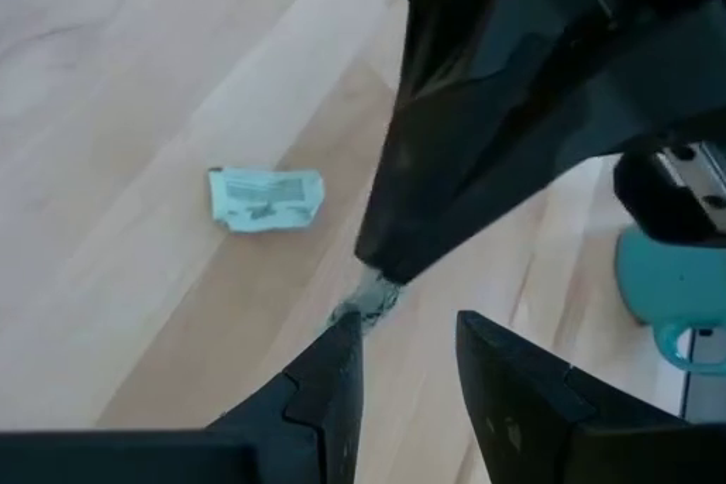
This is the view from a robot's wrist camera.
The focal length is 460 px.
the teal mug located at (691, 288) left/right from fingers = right by 0.240m
